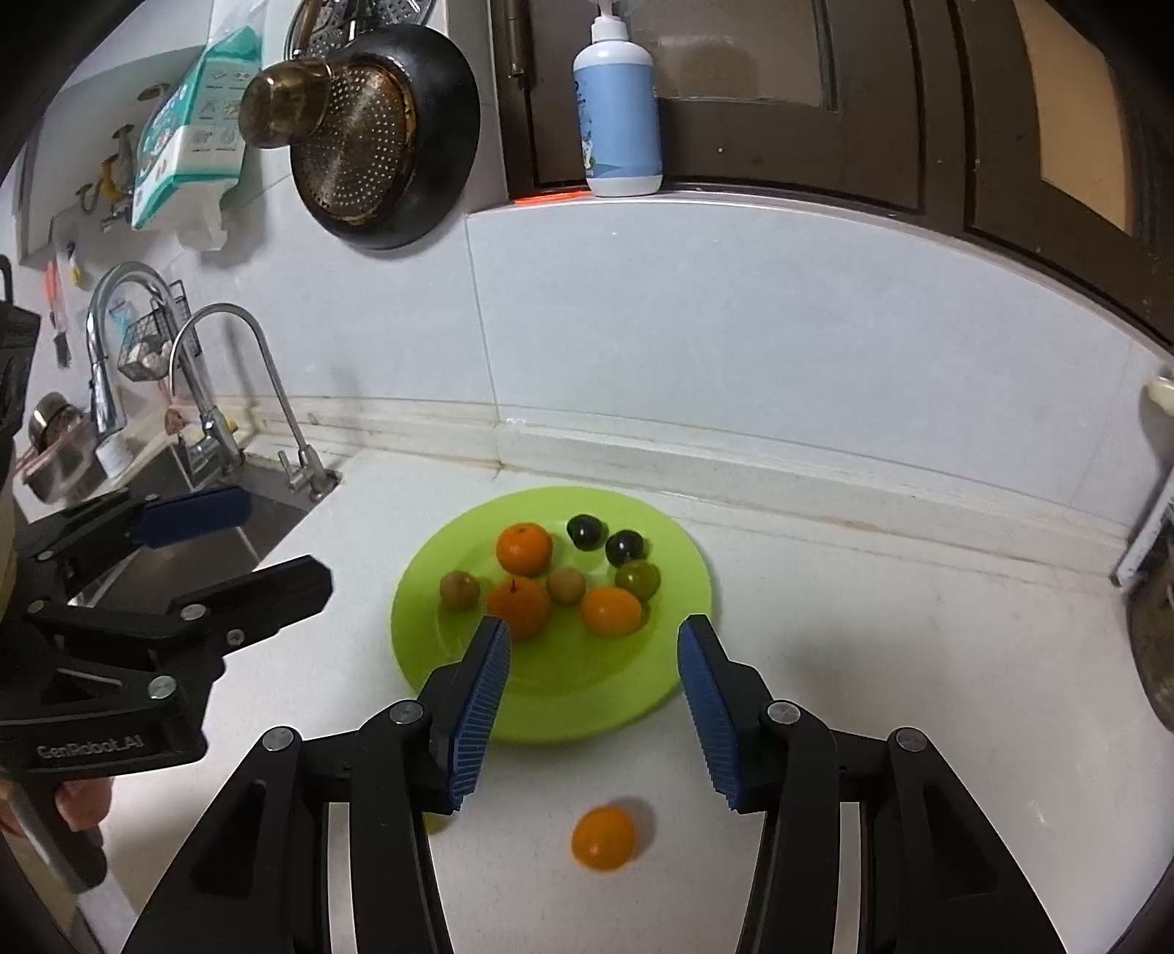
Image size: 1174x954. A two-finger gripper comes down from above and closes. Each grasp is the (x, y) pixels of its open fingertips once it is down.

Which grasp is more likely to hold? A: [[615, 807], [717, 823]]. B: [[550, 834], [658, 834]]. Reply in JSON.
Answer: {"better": "B", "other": "finger_hits_object"}

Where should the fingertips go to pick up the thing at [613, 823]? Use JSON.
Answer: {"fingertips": [[552, 856], [655, 824]]}

